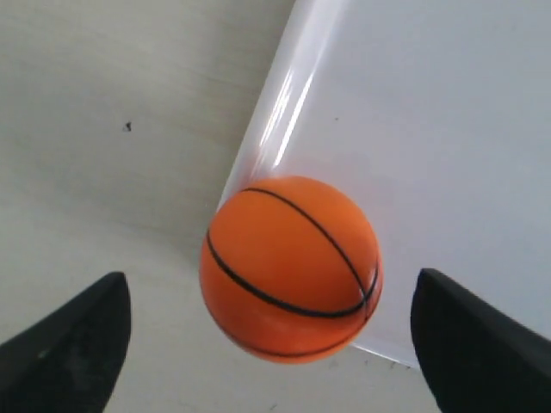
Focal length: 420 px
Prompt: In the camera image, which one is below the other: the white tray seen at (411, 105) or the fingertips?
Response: The fingertips.

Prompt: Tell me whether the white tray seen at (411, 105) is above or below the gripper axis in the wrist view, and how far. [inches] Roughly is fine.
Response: 2 inches up.

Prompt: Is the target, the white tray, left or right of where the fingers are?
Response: Right.

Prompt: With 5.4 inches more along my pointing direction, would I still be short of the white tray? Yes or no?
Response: No.

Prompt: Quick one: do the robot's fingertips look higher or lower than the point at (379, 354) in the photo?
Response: Higher.

